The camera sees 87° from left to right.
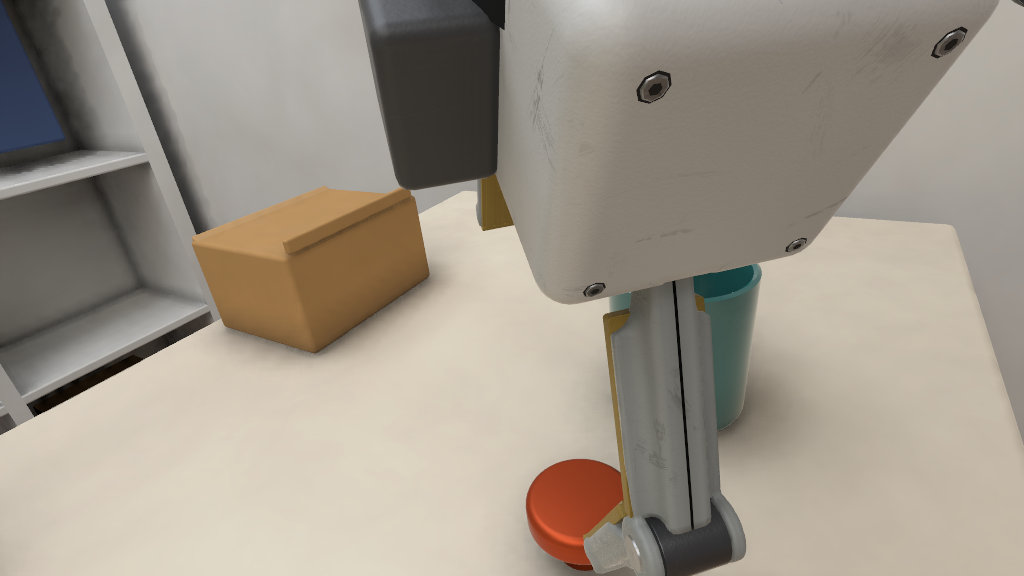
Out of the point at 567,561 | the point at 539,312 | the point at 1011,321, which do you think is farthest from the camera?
the point at 1011,321

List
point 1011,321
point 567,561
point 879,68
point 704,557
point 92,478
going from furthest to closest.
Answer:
point 1011,321, point 92,478, point 567,561, point 704,557, point 879,68

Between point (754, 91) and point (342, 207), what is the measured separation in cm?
49.6

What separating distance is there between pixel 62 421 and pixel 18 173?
3.639 ft

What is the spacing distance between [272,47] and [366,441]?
93.6cm

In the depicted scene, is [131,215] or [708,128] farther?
[131,215]

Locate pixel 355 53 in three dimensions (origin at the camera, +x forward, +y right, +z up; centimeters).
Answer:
(92.5, -26.8, 40.2)

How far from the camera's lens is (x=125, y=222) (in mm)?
1455

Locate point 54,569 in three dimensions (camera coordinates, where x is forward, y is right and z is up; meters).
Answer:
(0.288, -0.244, -0.150)

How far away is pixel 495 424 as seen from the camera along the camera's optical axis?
1.162 ft

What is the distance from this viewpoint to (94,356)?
1.233m

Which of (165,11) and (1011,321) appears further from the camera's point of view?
(165,11)

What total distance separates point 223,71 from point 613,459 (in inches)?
46.23

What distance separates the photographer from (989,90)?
1.778 feet

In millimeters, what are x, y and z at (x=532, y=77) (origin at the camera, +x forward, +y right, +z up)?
(77, 3, 30)

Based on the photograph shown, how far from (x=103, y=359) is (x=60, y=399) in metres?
0.234

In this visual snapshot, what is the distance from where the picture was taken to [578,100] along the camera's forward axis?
6.5 centimetres

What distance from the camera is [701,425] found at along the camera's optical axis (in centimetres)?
12.2

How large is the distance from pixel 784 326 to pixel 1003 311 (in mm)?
402

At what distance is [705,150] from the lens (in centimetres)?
7.4

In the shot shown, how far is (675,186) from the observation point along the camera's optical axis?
0.259ft

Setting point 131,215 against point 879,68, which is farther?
point 131,215

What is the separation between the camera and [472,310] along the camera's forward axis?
497 millimetres
